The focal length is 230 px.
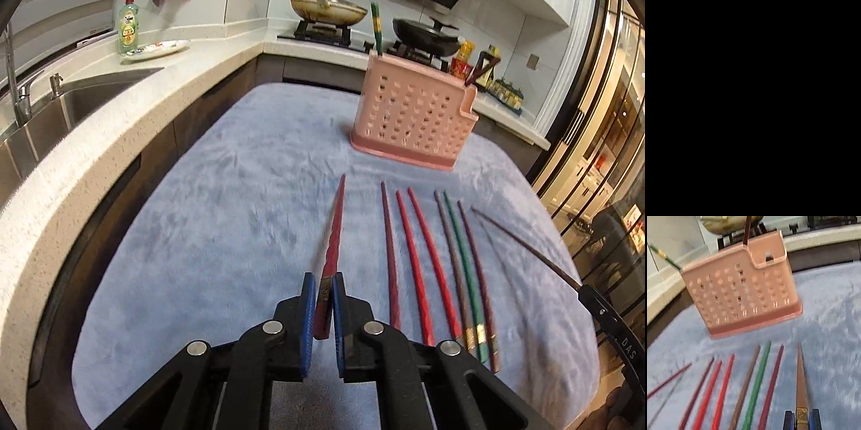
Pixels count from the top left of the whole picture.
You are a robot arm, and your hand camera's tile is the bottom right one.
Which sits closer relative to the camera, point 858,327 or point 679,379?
point 858,327

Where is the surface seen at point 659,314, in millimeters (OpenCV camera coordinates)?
(-308, -35, 704)

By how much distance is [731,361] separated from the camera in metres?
0.34

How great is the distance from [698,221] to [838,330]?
134.2 centimetres

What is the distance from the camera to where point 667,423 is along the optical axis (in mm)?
278

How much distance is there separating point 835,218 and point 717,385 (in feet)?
3.12

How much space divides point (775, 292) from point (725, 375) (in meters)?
0.15

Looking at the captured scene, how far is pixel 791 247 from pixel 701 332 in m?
0.49

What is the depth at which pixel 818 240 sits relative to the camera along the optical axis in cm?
76.9

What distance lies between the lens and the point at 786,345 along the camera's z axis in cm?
32.5

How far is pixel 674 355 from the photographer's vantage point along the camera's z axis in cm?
44.7

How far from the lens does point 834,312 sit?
0.36m

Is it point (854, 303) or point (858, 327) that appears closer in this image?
point (858, 327)

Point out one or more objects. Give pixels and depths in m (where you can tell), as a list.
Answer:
- stove [822, 224]: 0.913 m
- brown chopstick [800, 383]
- holder [742, 293]: 0.384 m

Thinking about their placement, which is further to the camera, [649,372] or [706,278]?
[649,372]

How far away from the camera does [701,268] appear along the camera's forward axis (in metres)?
0.37

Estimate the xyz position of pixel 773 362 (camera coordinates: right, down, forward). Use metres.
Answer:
(0.026, 0.053, 0.302)

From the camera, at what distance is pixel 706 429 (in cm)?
24.3
